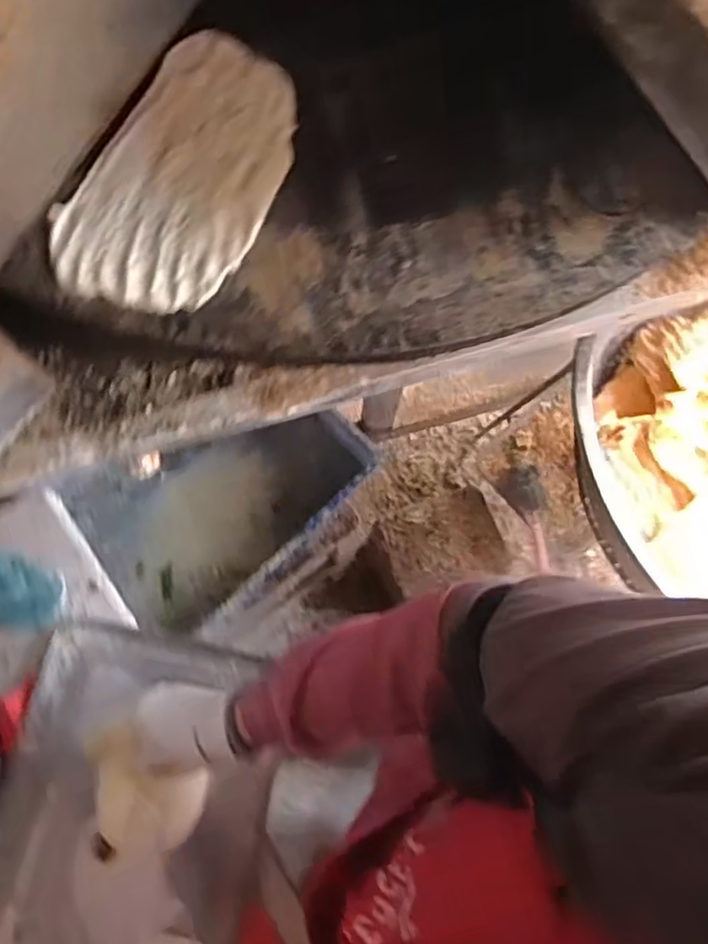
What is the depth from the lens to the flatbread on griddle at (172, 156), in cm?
57.8
